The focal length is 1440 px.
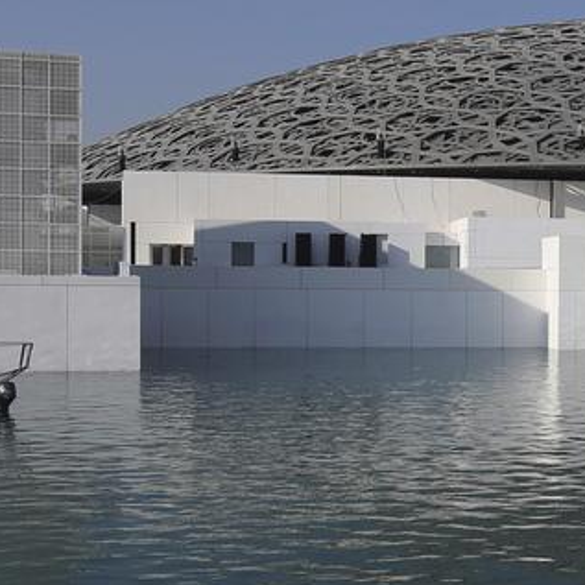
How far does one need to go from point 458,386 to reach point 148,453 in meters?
17.3

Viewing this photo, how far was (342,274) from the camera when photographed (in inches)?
2445

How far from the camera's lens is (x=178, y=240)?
228 ft

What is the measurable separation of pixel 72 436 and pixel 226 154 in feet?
179

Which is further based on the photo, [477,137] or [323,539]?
[477,137]

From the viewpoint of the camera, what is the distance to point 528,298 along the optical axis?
206 ft

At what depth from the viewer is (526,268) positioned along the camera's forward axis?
63.7 meters

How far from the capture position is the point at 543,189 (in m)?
72.5

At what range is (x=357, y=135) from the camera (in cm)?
7736

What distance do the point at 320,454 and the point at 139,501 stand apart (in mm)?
5537

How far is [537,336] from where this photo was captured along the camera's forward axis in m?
62.7

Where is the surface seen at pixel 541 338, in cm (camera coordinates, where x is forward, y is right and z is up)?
(6270, 1087, -202)

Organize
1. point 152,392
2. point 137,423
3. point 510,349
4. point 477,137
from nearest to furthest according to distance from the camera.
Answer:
point 137,423 → point 152,392 → point 510,349 → point 477,137

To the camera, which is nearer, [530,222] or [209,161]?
[530,222]

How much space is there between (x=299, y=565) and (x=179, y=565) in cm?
122

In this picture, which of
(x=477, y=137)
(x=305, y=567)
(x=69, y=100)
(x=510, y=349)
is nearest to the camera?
(x=305, y=567)

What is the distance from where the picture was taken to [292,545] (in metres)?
15.5

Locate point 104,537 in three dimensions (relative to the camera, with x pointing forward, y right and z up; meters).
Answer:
(15.98, -2.11, -2.75)

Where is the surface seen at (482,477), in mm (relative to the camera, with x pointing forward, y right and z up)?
(20934, 2786, -2703)

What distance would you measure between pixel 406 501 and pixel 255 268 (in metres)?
43.6

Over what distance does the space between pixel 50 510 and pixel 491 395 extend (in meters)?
20.3

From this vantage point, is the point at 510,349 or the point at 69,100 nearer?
the point at 69,100

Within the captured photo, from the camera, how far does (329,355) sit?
57.2 metres
